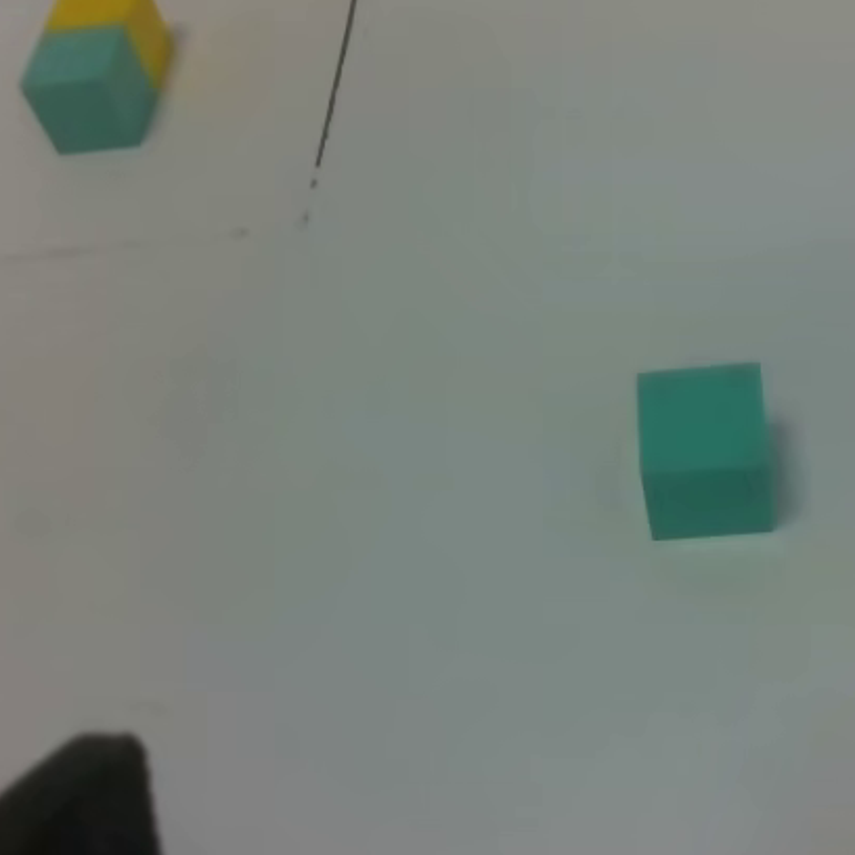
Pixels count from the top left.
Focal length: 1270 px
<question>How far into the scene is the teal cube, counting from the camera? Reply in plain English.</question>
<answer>The estimated depth of the teal cube from the camera is 391 millimeters.</answer>
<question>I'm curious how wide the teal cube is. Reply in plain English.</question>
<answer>To grasp the teal cube, the gripper must open about 41 millimeters.</answer>
